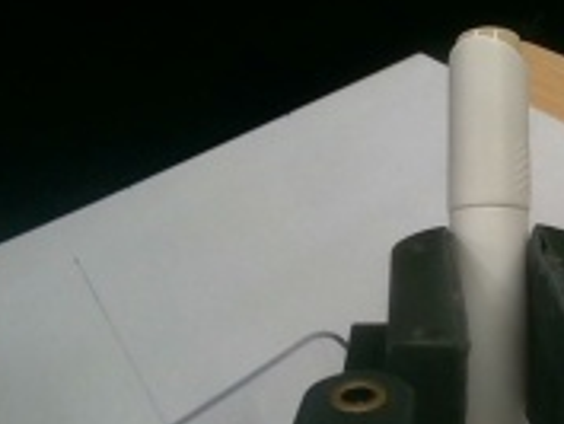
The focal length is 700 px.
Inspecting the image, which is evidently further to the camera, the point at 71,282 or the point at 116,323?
the point at 71,282

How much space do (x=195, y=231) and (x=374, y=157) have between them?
0.397 ft

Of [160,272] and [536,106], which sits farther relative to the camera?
[536,106]

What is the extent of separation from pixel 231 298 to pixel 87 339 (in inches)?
2.99

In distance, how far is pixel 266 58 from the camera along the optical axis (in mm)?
814

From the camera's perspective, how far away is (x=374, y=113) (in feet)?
1.638

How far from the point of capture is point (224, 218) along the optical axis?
0.442 meters

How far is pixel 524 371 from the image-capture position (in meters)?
0.089

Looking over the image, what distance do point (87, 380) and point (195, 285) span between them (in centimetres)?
7.4

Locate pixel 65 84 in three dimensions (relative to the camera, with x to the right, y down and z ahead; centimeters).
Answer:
(-18.9, -11.4, 68.7)

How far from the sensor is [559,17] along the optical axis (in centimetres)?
121.1

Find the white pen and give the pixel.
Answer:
[489, 138]

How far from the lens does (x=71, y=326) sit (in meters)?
0.399

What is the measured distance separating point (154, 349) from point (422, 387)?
30.8 cm

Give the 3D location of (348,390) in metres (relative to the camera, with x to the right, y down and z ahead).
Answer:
(0.007, 0.018, 0.070)

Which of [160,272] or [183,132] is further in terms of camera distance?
[183,132]

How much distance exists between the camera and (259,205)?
1.460ft

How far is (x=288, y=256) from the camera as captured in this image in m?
0.398
